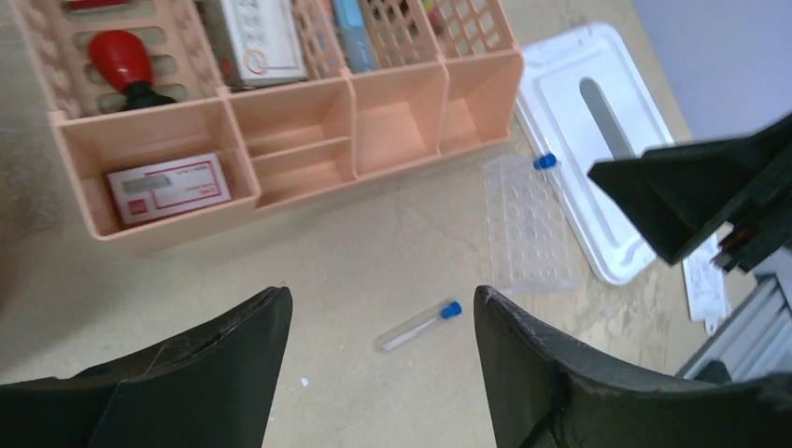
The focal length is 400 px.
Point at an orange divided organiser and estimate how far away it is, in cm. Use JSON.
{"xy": [367, 144], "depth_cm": 33.4}
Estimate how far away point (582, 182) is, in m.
0.45
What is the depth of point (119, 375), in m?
0.07
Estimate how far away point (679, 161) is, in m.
0.21
